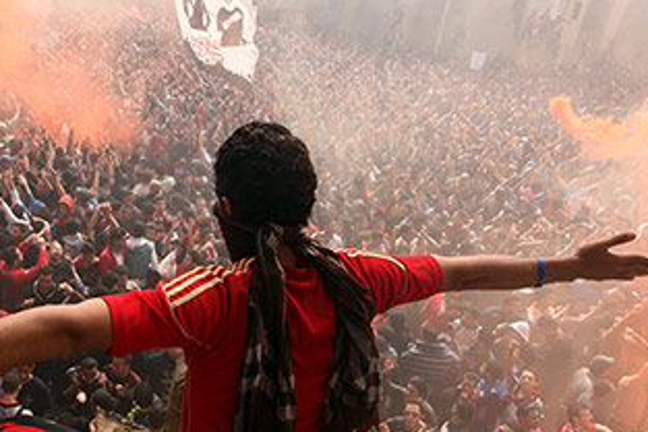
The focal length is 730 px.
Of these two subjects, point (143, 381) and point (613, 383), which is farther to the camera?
point (613, 383)

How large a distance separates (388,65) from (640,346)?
22892mm

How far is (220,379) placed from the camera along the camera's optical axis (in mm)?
1713

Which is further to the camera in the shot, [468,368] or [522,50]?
[522,50]

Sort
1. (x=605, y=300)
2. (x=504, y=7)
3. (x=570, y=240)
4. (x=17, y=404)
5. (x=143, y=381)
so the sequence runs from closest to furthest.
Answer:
(x=17, y=404) < (x=143, y=381) < (x=605, y=300) < (x=570, y=240) < (x=504, y=7)

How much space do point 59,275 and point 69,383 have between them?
1899mm

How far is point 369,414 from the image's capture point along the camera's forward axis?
6.17 feet

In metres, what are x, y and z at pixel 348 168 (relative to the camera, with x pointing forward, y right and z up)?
(15.94, 0.44, 1.01)

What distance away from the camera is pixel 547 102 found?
28.8 metres

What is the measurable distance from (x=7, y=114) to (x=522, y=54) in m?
30.5

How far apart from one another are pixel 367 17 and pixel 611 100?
14550 mm

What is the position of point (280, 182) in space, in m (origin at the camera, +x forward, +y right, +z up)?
(1.77, -0.11, 0.08)

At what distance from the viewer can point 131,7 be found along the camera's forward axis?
2768 centimetres

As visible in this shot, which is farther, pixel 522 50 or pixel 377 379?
pixel 522 50

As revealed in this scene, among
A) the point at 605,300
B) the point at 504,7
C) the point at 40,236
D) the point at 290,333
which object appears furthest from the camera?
the point at 504,7

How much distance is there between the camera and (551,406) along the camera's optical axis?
1033 centimetres

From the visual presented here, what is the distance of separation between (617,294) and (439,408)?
5060 mm

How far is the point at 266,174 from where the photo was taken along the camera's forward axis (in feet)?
5.77

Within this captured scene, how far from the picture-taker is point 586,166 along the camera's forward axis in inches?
798

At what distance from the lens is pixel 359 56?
33.3 metres

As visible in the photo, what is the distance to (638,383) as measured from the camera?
8.78 m

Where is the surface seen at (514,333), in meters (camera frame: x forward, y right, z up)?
(9.29, 2.18, -1.41)

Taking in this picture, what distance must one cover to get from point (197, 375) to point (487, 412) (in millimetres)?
6716
